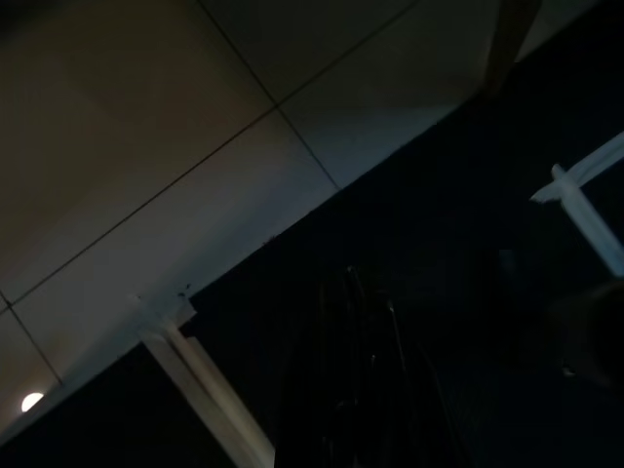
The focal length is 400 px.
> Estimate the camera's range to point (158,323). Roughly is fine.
29 inches
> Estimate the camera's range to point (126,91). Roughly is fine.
32 inches
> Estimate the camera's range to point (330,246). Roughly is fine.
28 inches
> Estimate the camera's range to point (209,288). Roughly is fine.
29 inches
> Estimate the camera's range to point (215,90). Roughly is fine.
30 inches
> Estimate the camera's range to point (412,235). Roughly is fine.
27 inches
